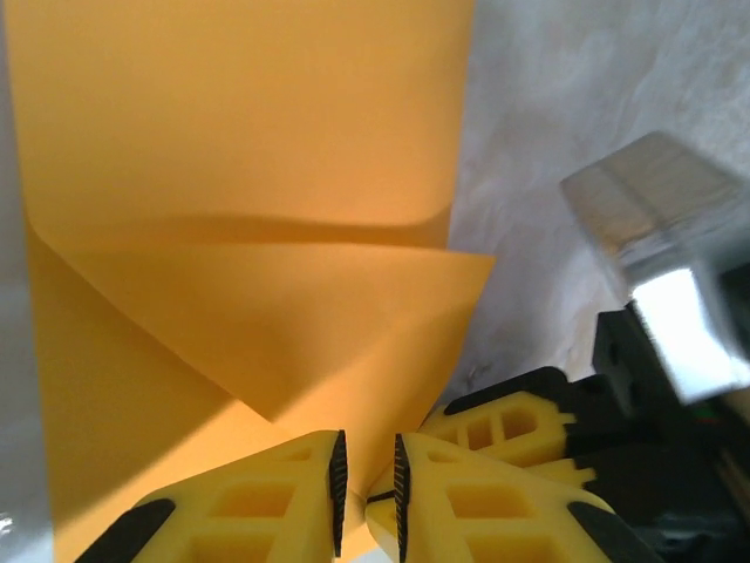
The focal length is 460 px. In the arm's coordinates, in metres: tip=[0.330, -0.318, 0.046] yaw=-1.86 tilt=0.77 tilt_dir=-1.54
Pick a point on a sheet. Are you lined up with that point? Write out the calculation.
Sheet: pixel (234, 142)
Going straight down, the gripper lands at: (297, 406)
Gap right in the image ≈ -0.012 m
Gap up in the image ≈ 0.061 m
Image right, in the arm's axes = (cos(yaw), sin(yaw)) = (cos(-1.86), sin(-1.86)) = (-0.285, -0.958)
Image up, in the arm's axes = (-sin(yaw), cos(yaw)) = (0.958, -0.285)
Move = gap right * image right + gap up * image up = -0.012 * (-0.285, -0.958) + 0.061 * (0.958, -0.285) = (0.062, -0.006) m
New position = tip + move = (0.330, -0.318) + (0.062, -0.006) = (0.392, -0.324) m
Distance to move = sqrt(0.062^2 + (-0.006)^2) = 0.062 m
Lined up (within 0.02 m)? 0.062 >= 0.02, so no
